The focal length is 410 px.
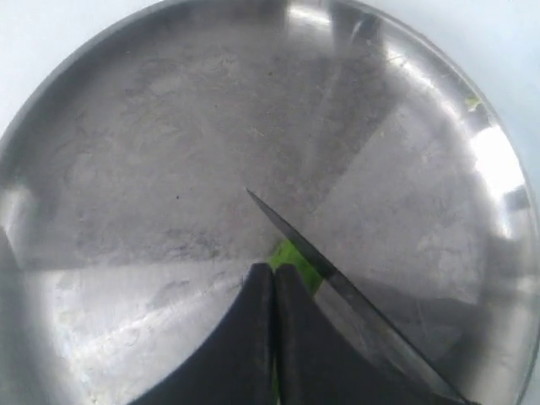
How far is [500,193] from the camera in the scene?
0.20 m

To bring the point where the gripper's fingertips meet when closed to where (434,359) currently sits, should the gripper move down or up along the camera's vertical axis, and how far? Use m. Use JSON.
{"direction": "down", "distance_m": 0.045}

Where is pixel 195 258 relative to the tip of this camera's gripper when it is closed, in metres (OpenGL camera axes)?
(-0.033, 0.000, -0.055)

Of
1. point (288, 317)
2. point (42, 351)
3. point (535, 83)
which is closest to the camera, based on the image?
point (288, 317)

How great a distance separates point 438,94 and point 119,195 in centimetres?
15.8

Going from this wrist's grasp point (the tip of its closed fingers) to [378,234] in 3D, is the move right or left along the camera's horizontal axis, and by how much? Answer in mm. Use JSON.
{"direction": "right", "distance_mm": 48}

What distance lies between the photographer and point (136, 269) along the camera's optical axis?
170 mm

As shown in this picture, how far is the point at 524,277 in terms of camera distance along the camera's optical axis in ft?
0.63

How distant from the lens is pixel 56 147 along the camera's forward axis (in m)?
0.17

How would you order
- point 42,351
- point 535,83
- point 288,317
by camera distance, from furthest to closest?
point 535,83
point 42,351
point 288,317

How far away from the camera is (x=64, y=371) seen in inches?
6.31

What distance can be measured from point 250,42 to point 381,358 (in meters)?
0.15

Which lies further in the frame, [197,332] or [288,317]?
[197,332]

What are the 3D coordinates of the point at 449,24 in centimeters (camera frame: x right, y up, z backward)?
(10.0, 8.9, -23.3)

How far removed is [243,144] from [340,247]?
2.50 inches

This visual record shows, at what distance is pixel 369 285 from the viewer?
184mm

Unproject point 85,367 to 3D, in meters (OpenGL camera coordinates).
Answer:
(-0.070, -0.071, -0.162)

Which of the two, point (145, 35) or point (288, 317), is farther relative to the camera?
point (145, 35)

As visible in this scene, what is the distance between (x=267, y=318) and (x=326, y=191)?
0.359 feet

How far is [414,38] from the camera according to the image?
21.2 centimetres

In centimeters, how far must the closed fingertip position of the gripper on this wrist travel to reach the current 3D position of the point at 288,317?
3.4

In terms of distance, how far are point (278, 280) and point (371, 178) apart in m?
0.11

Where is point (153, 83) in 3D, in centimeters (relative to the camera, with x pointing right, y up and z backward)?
(-5.2, 4.5, -18.7)

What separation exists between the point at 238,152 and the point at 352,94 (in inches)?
2.52

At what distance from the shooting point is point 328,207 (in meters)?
0.19

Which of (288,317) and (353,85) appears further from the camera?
(353,85)

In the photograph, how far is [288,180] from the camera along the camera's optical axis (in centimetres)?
18.8
